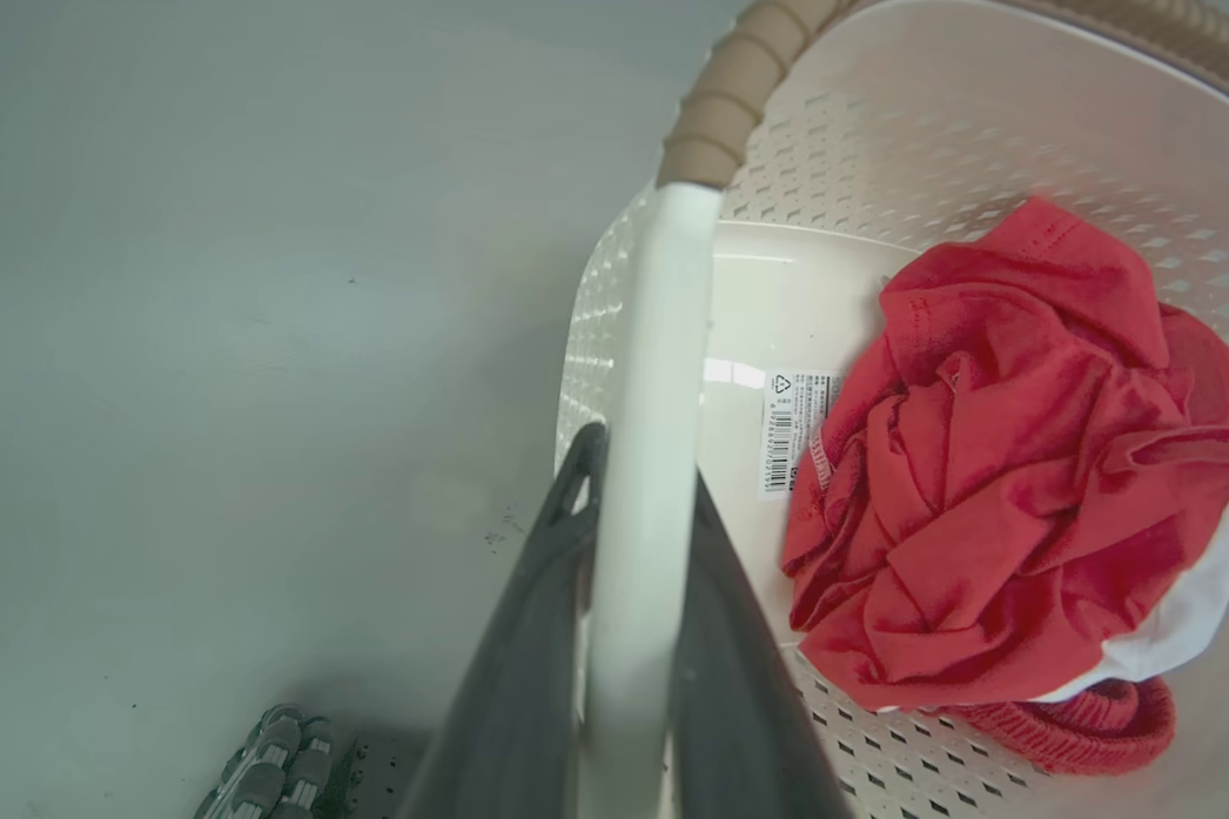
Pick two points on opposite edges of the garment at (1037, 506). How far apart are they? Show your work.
Physical span ~ 13.6 cm
Edge pixels: (886, 316), (1134, 629)
Apparent span = sqrt((1134 - 886)**2 + (629 - 316)**2) = 399 px
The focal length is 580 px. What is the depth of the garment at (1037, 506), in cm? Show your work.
Distance from the camera = focal length * physical span / apparent span = 580 * 13.6 / 399 = 19.8 cm
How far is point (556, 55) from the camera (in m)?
0.378
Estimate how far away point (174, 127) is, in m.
0.316
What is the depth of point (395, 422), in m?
0.375
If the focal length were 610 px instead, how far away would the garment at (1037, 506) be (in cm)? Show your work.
Distance from the camera = focal length * physical span / apparent span = 610 * 13.6 / 399 = 20.8 cm
